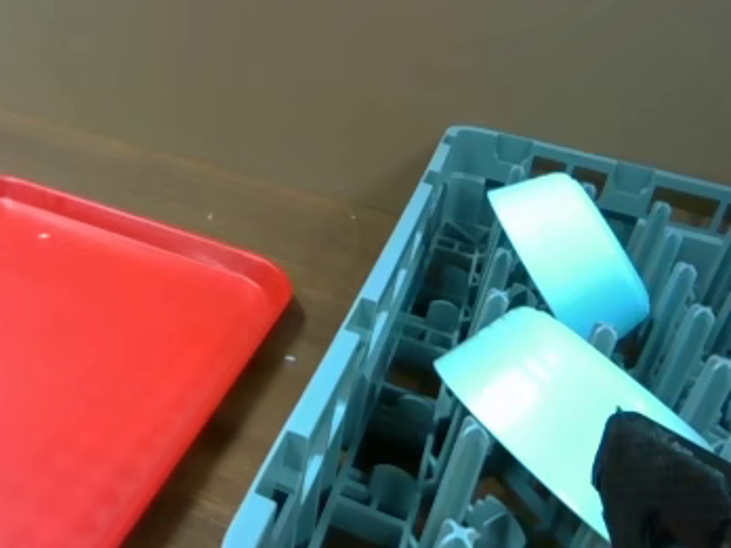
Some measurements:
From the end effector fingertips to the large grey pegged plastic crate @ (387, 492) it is 24.3 centimeters.
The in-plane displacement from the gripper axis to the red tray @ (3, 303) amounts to 17.3 centimeters to the left and 16.9 centimeters down.
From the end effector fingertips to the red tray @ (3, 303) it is 37.6 centimeters.
